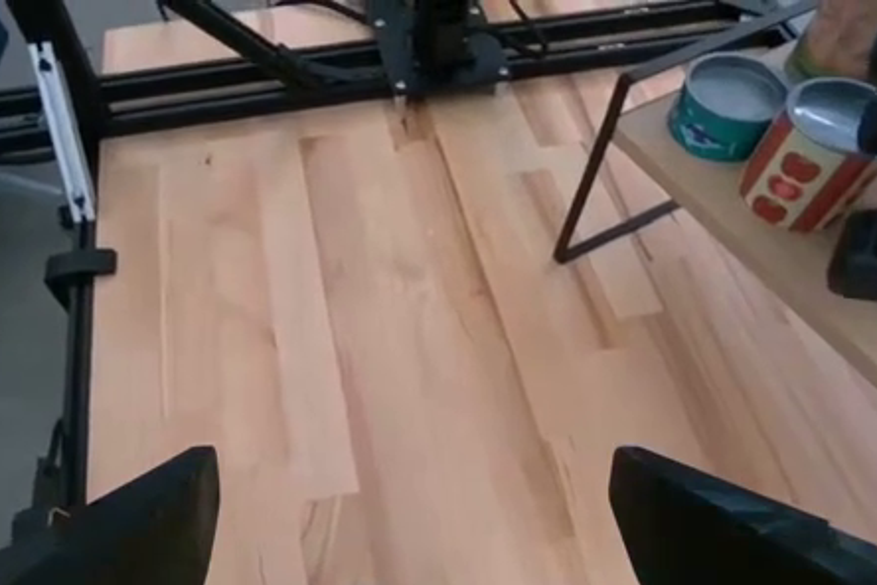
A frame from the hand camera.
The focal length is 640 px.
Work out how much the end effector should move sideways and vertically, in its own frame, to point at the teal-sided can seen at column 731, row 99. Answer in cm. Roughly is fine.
22cm to the right / 7cm up
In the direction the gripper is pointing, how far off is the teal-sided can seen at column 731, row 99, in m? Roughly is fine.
0.33m
